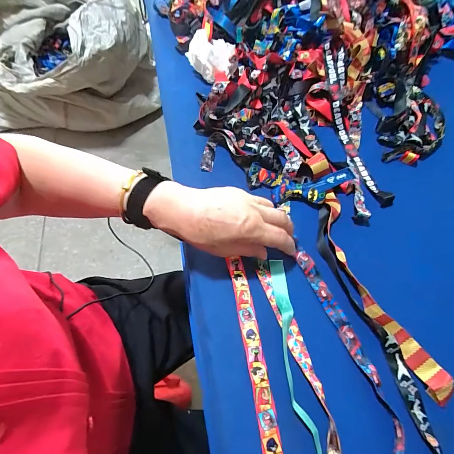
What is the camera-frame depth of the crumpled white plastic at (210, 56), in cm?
52.5
